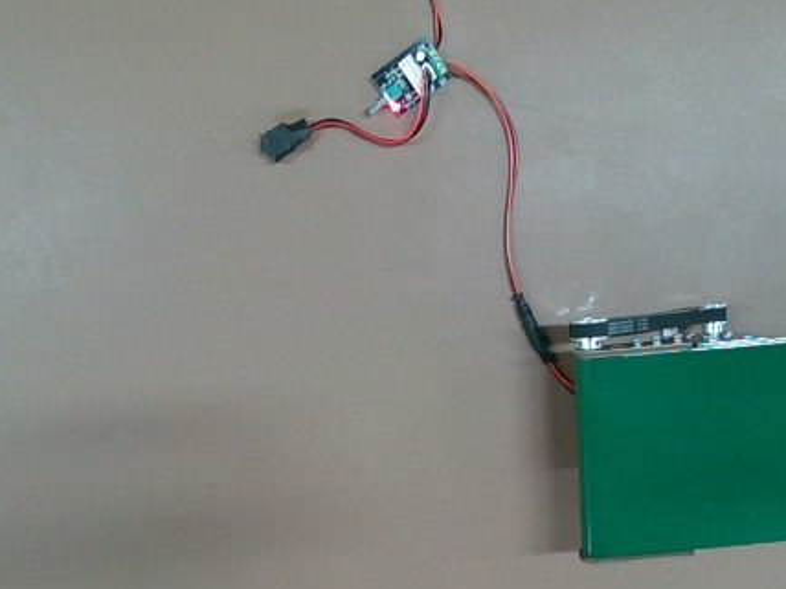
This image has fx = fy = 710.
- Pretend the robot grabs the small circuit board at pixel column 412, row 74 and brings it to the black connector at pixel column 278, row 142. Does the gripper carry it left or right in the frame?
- Left
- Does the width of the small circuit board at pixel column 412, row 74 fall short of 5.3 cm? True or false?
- True
